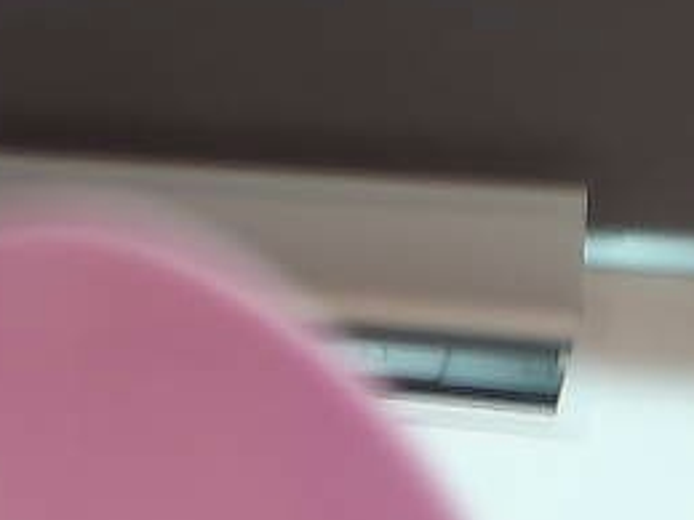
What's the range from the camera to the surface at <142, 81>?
23.8 inches.

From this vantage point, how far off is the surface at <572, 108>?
21.9 inches.

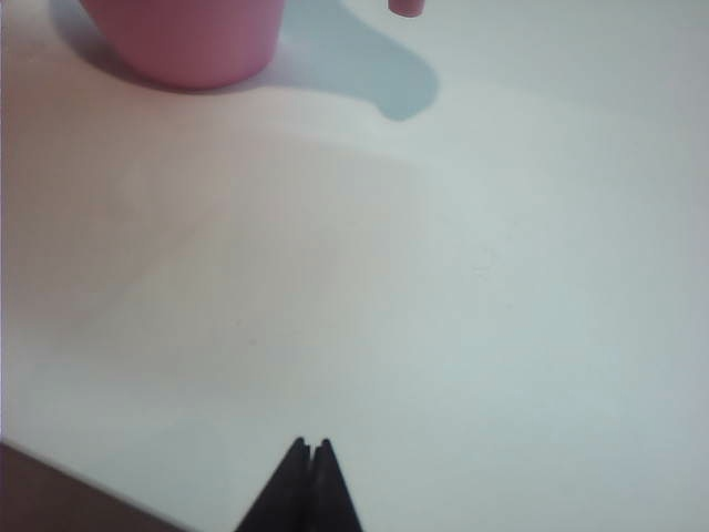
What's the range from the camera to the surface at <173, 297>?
6.7 inches.

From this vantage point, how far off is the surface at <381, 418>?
5.8 inches.

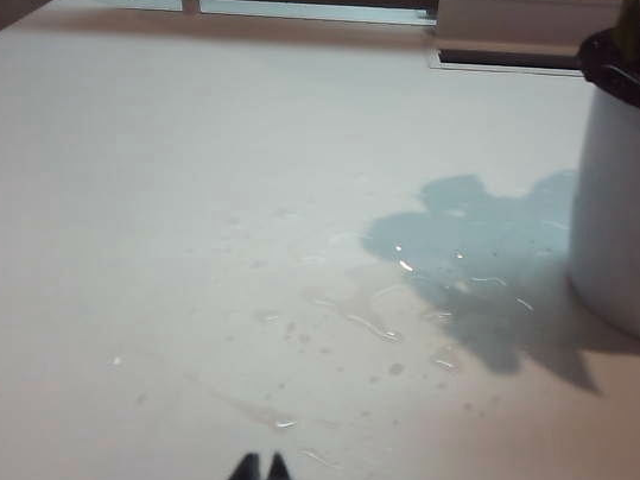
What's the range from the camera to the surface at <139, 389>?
9.8 inches.

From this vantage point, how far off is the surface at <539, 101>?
21.2 inches.

